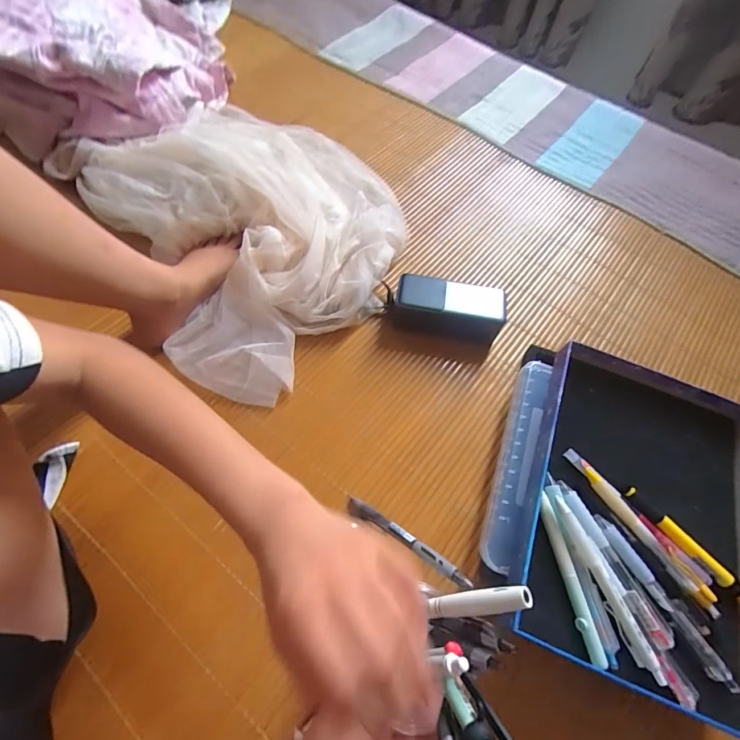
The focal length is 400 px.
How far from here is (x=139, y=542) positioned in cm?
37.4

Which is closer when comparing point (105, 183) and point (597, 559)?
point (597, 559)

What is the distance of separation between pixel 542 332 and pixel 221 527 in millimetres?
429

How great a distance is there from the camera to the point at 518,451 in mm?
376

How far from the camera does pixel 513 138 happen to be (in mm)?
694

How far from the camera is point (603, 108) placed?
74.4 centimetres

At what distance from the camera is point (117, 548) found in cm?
37.2

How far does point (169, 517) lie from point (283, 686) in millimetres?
177

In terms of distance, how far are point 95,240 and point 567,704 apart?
0.544 meters

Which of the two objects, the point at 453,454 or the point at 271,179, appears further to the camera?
the point at 271,179

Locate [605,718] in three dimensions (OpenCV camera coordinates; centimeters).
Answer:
(19.1, 28.3, 32.4)

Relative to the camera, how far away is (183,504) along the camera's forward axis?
383 millimetres

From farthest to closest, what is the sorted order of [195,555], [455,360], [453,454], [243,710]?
[455,360]
[453,454]
[195,555]
[243,710]

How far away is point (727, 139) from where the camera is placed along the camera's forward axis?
1.052 m

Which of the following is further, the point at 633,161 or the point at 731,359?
the point at 633,161

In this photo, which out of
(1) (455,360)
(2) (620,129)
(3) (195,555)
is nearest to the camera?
(3) (195,555)

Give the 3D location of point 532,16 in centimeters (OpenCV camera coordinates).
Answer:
(40.4, -87.9, 99.2)

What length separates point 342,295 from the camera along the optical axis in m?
0.466

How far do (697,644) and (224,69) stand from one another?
103.9 cm

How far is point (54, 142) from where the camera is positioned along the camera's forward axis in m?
0.596

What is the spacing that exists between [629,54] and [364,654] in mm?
1577

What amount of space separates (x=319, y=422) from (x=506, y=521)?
21.2 cm

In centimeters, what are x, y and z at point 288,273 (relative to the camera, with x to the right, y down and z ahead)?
(-9.4, -11.1, 45.8)
